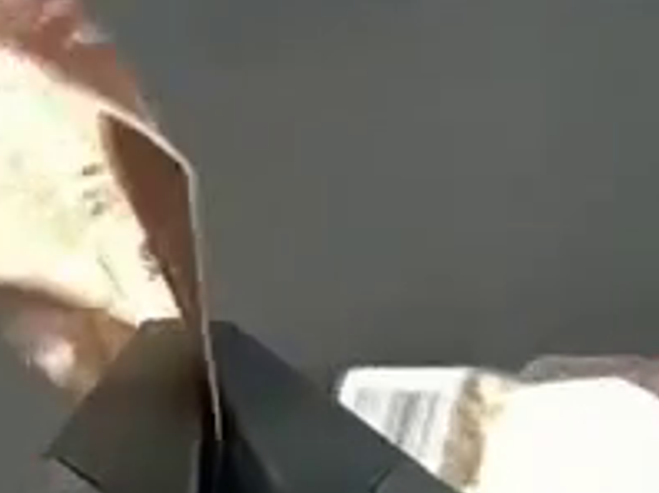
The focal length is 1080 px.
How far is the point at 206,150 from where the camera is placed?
0.33 m

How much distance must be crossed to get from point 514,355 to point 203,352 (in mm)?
282

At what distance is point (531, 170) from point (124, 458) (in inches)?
12.47

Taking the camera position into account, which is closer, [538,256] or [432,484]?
[432,484]

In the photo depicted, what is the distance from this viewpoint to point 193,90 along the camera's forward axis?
1.083 feet

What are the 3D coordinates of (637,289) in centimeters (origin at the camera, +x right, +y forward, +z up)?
(9.9, 39.0, -1.4)

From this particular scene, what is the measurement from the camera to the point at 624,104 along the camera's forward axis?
39.7 cm

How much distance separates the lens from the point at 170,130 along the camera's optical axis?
0.33m

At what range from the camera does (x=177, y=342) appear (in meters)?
0.10

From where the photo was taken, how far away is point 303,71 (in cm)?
34.7

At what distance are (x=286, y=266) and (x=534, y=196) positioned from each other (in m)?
0.09

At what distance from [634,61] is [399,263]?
11.8 centimetres

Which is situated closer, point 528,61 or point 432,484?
point 432,484

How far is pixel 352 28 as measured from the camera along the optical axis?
0.36 m

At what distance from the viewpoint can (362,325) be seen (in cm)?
34.6

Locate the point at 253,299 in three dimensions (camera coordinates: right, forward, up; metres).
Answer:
(-0.024, 0.331, -0.016)

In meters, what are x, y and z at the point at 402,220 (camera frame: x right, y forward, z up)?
(0.021, 0.355, 0.009)

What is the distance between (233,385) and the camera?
3.50 inches

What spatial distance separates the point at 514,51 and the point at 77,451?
0.33 meters

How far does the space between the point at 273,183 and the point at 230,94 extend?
0.03 m
